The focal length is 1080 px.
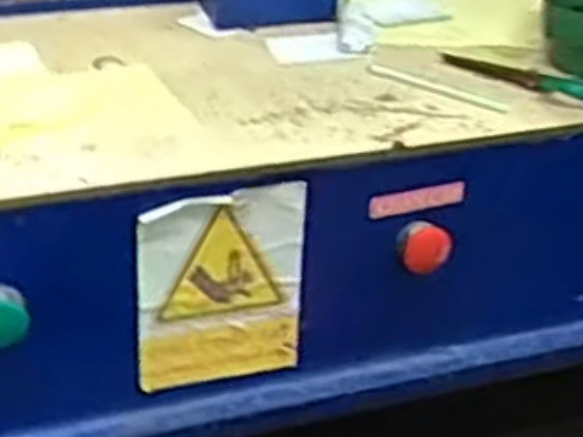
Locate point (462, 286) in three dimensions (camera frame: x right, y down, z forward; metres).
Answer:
(0.146, 0.058, 0.926)

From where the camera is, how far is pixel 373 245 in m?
0.88

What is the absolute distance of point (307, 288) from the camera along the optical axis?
87.8 centimetres

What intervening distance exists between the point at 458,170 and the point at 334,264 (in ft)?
0.41

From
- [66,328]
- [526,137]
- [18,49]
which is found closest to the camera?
[66,328]

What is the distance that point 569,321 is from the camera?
3.237ft

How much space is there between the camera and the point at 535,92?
1.00 meters

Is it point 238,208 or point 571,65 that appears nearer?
point 238,208

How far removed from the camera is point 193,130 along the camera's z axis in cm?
87.9

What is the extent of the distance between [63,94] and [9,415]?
279 millimetres

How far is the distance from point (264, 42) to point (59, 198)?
1.279ft

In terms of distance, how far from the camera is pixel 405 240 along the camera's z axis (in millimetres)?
877

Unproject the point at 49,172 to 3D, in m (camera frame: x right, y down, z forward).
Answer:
(-0.181, -0.034, 0.809)

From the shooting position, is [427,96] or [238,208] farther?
[427,96]

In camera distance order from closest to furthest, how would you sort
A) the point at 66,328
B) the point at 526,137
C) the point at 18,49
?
the point at 66,328 < the point at 526,137 < the point at 18,49

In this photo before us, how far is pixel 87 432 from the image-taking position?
836mm

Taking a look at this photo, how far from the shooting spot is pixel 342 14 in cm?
114.9

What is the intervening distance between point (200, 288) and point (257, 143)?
0.429ft

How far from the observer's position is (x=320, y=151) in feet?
2.83

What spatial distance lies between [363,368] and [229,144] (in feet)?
0.72

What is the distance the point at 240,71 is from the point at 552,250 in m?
0.33

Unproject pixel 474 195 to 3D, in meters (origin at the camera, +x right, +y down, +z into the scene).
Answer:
(0.150, -0.019, 0.882)

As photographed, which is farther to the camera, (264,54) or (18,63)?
(264,54)
